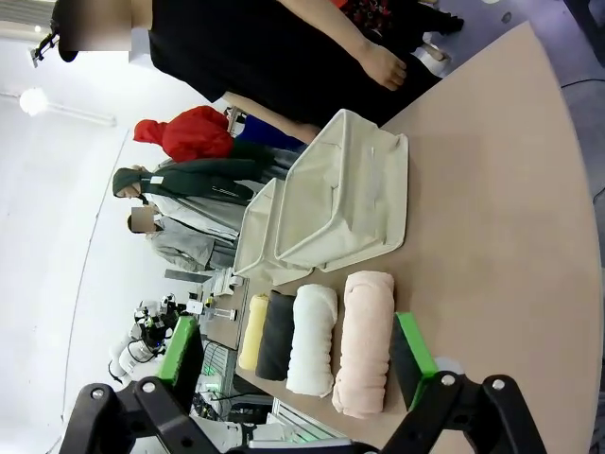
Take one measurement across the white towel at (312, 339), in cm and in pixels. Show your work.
Actual span ≈ 7.1 cm
Endpoints: (293, 338), (331, 341)
Span in the image = √((331 − 293)² + (341 − 338)²) = 38 px
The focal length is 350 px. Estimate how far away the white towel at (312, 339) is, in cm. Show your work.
Depth = focal length × actual span ÷ span in the image = 350 × 7.1 ÷ 38 = 65.4 cm
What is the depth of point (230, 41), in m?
0.705
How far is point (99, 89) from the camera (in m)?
3.388
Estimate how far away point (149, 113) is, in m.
3.799
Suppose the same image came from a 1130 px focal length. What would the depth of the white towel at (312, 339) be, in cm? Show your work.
Depth = focal length × actual span ÷ span in the image = 1130 × 7.1 ÷ 38 = 211.1 cm
